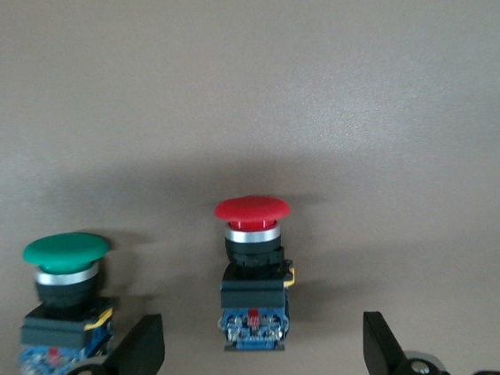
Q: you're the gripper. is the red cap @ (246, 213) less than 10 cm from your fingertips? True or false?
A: true
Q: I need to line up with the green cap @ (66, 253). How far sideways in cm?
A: left: 10.4 cm
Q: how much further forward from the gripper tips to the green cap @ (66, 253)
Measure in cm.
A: 1.8 cm
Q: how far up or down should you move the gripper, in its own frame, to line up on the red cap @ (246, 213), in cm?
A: up: 4.9 cm
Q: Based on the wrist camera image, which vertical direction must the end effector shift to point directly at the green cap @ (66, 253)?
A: up
